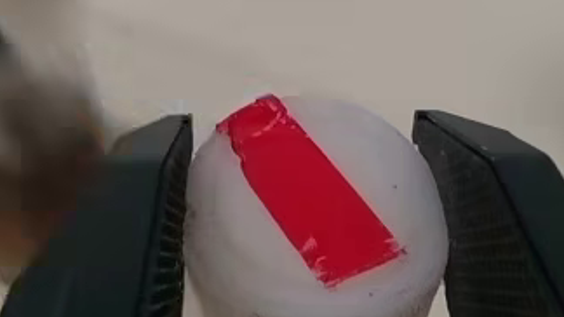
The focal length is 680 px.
From the camera, how far is the red strip? I need it in cm.
7.7 cm

Measure the red strip for me, longest side. I need it in cm.
2.6 cm

